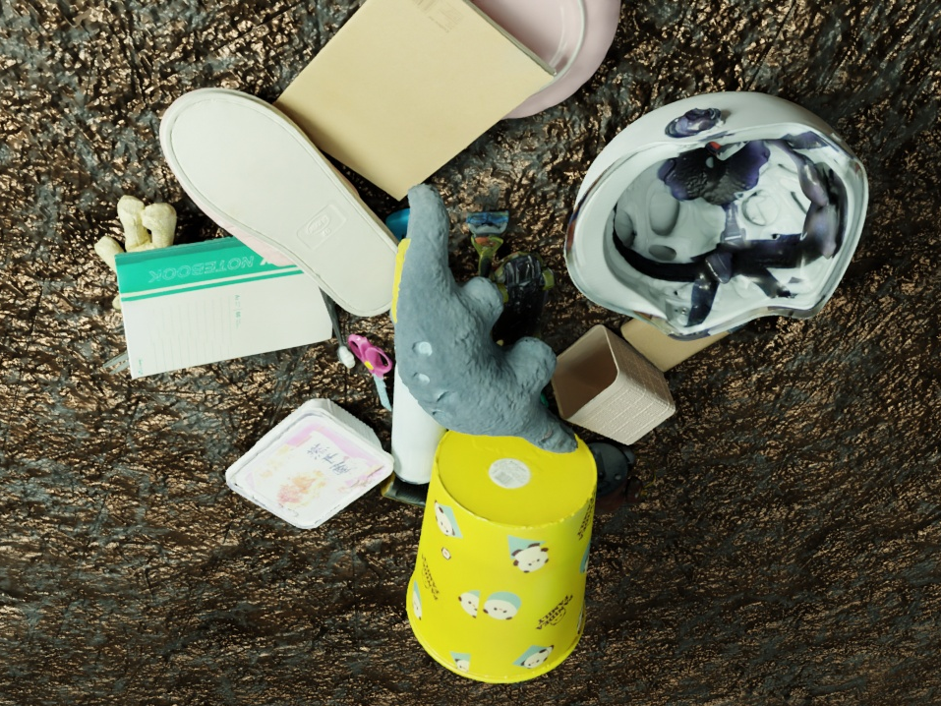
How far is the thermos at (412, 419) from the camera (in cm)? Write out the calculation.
Opposite edges: (395, 364), (424, 484)
Actual size across the line of sight ≈ 14.0 cm
Size in pixels = √((424 − 395)² + (484 − 364)²) = 123 px
Focal length ≈ 900 px
Depth = focal length × actual size / size in pixels = 900 × 14.0 / 123 = 102.4 cm
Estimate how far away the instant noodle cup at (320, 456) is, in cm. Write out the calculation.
Opposite edges: (259, 506), (365, 423)
Actual size across the line of sight ≈ 16.0 cm
Size in pixels = √((365 − 259)² + (506 − 423)²) = 135 px
Depth = focal length × actual size / size in pixels = 900 × 16.0 / 135 = 106.7 cm
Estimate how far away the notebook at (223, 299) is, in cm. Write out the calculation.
Opposite edges: (123, 330), (321, 291)
Actual size across the line of sight ≈ 19.8 cm
Size in pixels = √((321 − 123)² + (330 − 291)²) = 202 px
Depth = focal length × actual size / size in pixels = 900 × 19.8 / 202 = 88.2 cm
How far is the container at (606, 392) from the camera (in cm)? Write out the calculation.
Opposite edges: (562, 353), (652, 430)
Actual size across the line of sight ≈ 13.6 cm
Size in pixels = √((652 − 562)² + (430 − 353)²) = 118 px
Depth = focal length × actual size / size in pixels = 900 × 13.6 / 118 = 103.7 cm
